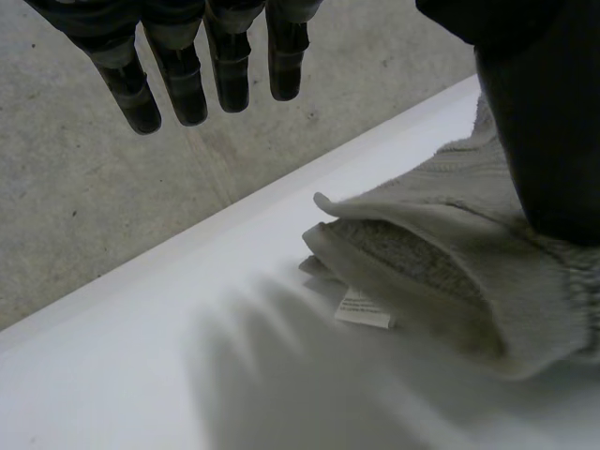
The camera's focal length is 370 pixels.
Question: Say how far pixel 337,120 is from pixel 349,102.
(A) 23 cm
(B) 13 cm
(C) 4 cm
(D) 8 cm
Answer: C

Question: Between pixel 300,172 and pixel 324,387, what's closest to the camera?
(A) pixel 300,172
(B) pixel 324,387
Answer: B

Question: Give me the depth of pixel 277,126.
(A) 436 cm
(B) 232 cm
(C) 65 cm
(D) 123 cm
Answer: C

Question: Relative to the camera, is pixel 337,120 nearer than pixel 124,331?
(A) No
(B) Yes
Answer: A

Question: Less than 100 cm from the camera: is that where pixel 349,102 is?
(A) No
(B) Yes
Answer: B

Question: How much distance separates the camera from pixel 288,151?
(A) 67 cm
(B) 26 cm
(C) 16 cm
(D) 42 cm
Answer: A

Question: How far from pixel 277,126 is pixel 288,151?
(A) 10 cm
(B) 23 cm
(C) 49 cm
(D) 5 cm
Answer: D

